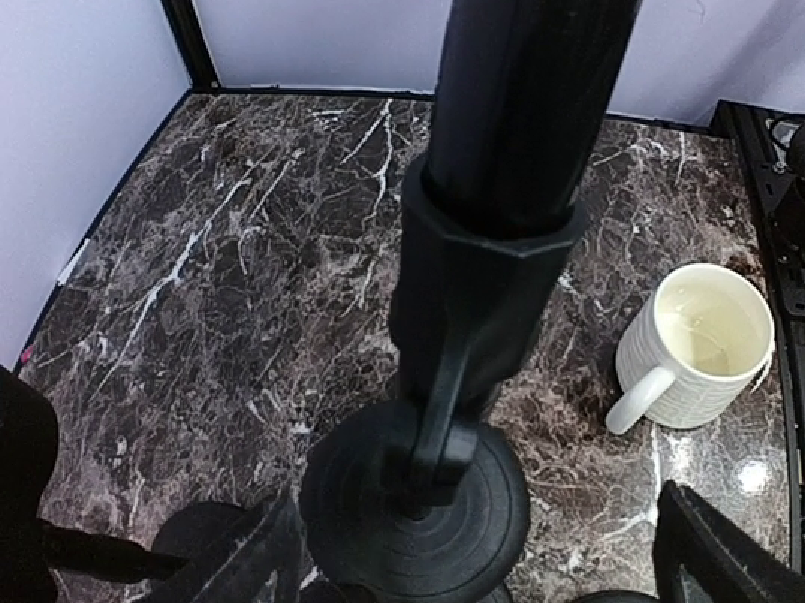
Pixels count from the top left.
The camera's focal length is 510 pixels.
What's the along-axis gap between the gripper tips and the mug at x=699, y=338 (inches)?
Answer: Approximately 10.1 in
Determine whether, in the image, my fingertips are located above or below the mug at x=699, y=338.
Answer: Below
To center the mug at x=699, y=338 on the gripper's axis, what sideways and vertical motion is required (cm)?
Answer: 18.3 cm right, then 13.2 cm down
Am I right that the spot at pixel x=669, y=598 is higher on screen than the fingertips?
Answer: No
